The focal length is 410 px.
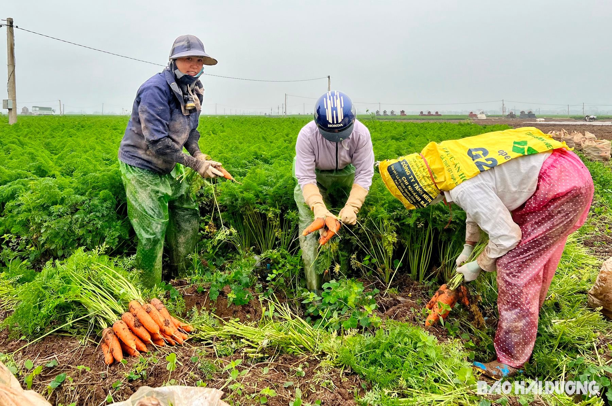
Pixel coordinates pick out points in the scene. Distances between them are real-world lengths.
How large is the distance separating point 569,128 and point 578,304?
79.0 ft

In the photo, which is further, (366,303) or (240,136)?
(240,136)

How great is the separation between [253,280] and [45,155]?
4.27 metres

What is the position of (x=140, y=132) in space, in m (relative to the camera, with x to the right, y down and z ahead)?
(-1.53, -0.65, 3.82)

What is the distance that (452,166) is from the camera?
284cm

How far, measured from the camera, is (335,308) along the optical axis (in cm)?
345

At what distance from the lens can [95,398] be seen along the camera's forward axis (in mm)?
2391

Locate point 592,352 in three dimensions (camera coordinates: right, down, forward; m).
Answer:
(2.11, 1.10, 3.04)

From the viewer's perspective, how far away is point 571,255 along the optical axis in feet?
14.5

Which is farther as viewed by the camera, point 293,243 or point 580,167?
point 293,243

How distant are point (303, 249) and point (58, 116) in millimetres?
38476

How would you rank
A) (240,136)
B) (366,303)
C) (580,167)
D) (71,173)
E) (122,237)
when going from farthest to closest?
(240,136) > (71,173) > (122,237) > (366,303) > (580,167)

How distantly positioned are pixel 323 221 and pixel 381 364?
1.24 m

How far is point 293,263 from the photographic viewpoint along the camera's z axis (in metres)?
4.09

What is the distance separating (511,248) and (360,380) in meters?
1.34

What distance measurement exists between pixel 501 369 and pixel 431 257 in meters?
1.65

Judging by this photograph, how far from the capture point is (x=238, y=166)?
19.5ft

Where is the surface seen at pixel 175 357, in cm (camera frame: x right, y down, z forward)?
(-79, 93, 250)

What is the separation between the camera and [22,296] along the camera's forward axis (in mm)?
2928

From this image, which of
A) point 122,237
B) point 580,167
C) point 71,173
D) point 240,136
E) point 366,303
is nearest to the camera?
point 580,167

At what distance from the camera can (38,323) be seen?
293 centimetres

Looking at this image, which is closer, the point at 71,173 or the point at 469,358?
the point at 469,358

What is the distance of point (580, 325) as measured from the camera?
10.7 ft
